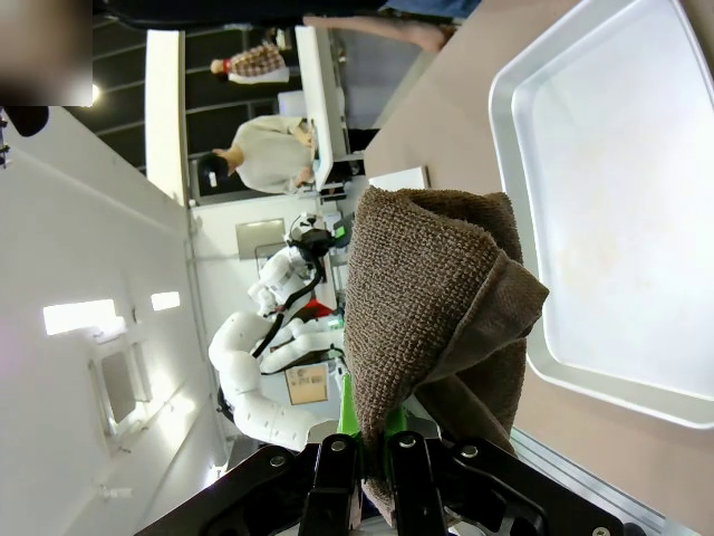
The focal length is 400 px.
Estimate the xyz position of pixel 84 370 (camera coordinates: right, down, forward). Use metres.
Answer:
(-1.807, 0.615, 2.225)

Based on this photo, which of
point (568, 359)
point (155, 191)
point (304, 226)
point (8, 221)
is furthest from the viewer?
point (155, 191)

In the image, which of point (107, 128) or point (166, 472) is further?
point (107, 128)

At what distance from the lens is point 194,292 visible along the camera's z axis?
5.589 meters

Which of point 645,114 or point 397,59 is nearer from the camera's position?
point 645,114

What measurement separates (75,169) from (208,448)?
3.659m

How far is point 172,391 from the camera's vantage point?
391.4 cm

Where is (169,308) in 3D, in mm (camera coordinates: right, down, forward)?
(-2185, 367, 4381)

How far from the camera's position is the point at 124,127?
4.991m

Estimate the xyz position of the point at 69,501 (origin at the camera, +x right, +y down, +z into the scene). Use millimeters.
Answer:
(-1594, 1244, 1595)

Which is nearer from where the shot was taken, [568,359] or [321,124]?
[568,359]

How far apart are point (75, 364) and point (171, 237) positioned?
311.2 cm

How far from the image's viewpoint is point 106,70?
4.801 metres

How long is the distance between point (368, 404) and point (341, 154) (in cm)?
187.3

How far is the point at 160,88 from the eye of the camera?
16.990ft

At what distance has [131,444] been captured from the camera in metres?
2.616

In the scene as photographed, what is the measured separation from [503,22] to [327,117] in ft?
5.133

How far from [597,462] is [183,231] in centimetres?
588.5

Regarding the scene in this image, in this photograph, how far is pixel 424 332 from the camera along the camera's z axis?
112 mm

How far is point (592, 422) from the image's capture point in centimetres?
37.9

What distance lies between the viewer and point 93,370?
2337 millimetres

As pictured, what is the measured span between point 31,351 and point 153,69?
5.138m

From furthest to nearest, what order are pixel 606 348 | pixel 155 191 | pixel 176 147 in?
pixel 176 147 → pixel 155 191 → pixel 606 348
